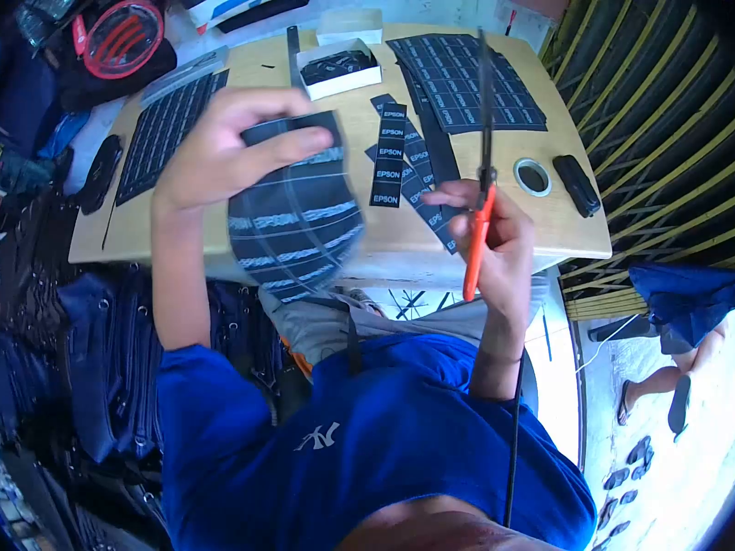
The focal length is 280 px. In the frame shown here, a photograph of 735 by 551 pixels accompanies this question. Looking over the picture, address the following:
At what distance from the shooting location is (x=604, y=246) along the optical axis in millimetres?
337

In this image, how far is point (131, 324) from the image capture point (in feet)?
1.509

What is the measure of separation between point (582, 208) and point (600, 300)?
2.235 ft

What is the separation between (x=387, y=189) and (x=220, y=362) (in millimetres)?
313

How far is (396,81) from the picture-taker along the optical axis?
417mm

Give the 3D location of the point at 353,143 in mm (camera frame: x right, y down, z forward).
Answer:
(-19, -198, 391)

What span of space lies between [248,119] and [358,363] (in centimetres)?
43.0

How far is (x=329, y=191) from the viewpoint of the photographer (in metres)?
0.166

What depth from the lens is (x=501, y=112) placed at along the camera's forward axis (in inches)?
15.29

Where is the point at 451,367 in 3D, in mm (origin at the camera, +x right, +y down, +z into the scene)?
(153, 167, 479)

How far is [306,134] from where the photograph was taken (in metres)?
0.138

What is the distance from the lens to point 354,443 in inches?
8.57

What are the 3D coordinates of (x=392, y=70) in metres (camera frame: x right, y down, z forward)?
(0.051, -0.382, 0.423)

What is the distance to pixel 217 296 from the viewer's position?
78.5 cm

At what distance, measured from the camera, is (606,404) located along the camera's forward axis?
89.5 cm
